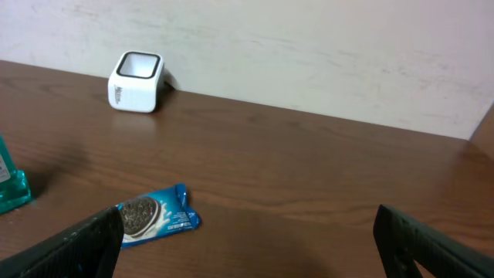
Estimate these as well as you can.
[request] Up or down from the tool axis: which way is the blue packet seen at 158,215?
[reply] Down.
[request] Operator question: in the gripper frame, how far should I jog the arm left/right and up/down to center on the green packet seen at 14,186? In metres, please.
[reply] 0.242 metres to the left, 0.083 metres down.
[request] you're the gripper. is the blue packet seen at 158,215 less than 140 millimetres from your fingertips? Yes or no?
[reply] No.
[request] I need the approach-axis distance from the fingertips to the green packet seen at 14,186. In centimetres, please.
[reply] Around 14.1 centimetres.
